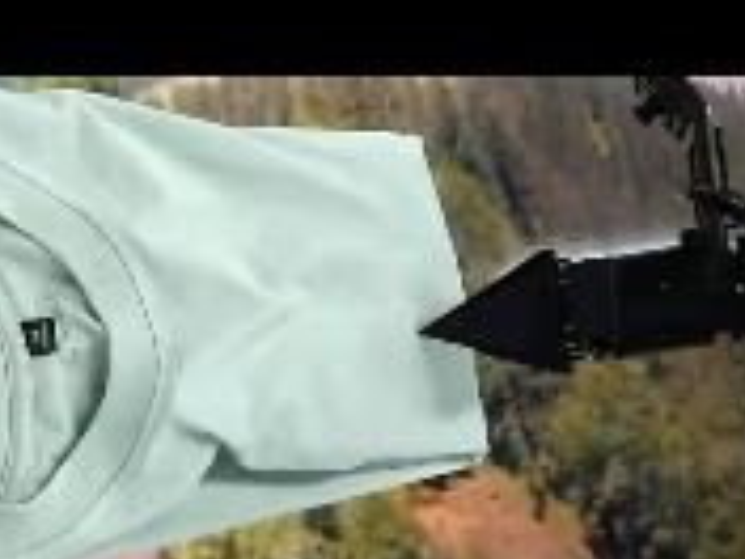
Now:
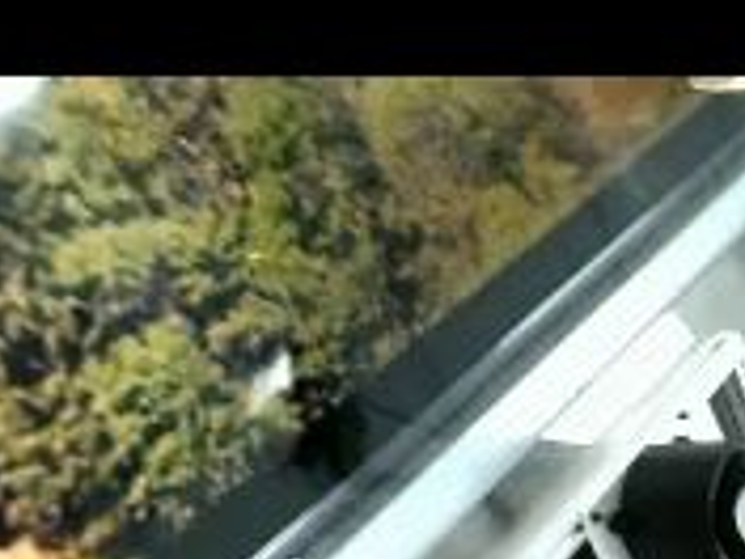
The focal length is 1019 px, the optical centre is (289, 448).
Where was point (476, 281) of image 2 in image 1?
out of view
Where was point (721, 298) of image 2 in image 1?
out of view
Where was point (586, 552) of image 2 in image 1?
out of view
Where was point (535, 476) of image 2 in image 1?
out of view
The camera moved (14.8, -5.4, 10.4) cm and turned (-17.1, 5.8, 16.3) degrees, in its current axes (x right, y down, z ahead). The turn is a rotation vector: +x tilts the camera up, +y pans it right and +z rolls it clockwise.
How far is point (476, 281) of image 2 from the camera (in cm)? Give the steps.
Match in image 1: out of view, so can't triangulate
Estimated depth ≈ 70.3 cm
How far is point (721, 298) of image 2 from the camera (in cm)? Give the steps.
Match in image 1: out of view, so can't triangulate
Estimated depth ≈ 85.0 cm
